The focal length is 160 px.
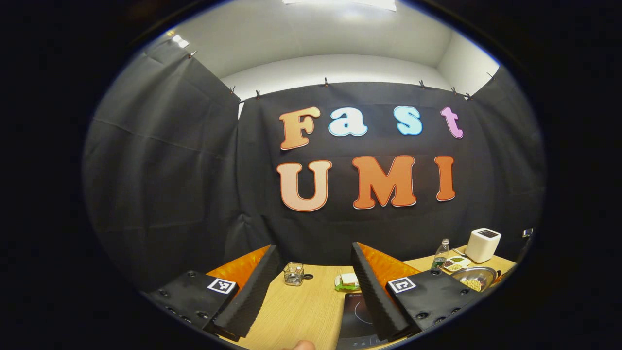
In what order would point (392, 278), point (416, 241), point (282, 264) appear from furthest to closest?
point (282, 264) > point (416, 241) > point (392, 278)

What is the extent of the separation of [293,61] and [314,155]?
2329 mm

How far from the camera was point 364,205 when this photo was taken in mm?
739

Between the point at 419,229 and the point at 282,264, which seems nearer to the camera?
the point at 419,229

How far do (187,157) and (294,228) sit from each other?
0.68 meters

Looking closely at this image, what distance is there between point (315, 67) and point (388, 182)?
2190 millimetres

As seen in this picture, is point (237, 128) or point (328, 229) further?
point (237, 128)

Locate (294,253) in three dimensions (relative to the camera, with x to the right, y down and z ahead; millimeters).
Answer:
(-98, 517, 795)

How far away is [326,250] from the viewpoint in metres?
0.75

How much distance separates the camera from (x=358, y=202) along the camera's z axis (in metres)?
0.75

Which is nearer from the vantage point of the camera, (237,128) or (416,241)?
(416,241)

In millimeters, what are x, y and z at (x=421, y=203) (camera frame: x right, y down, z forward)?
(598, 171, 671)

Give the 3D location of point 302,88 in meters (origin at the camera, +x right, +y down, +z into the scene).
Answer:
(-0.067, -0.751, 0.992)

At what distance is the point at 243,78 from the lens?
201.0 cm

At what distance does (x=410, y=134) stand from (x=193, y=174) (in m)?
1.14

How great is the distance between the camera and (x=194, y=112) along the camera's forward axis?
1.680 ft

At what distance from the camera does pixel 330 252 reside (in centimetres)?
74.8

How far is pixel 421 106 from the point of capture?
765 mm

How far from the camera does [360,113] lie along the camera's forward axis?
84.0 centimetres

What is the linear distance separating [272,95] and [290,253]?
1265 millimetres

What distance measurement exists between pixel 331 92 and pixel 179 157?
101.2cm

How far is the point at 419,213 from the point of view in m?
0.67

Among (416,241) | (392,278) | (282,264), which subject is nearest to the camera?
(392,278)
